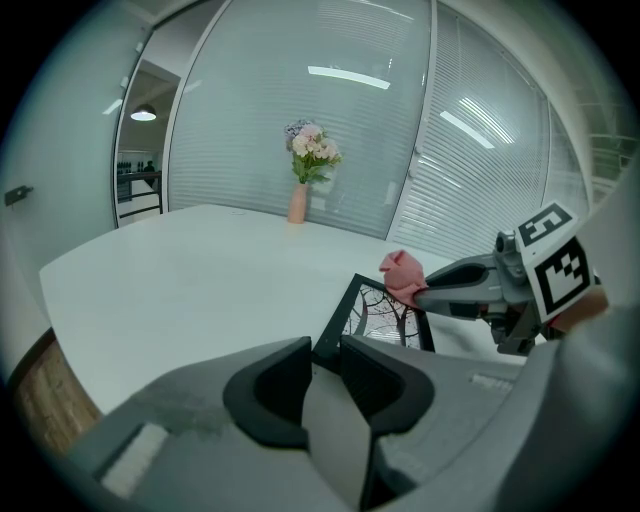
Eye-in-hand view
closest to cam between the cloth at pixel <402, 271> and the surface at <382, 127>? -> cloth at pixel <402, 271>
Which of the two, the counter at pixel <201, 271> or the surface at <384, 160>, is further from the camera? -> surface at <384, 160>
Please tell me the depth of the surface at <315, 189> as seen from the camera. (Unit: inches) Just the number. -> 20.3
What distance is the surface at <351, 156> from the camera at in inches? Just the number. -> 18.3
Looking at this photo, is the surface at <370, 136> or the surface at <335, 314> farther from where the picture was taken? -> surface at <370, 136>
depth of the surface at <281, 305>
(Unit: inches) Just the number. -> 6.0
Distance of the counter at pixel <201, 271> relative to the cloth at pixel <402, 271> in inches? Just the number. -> 10.2
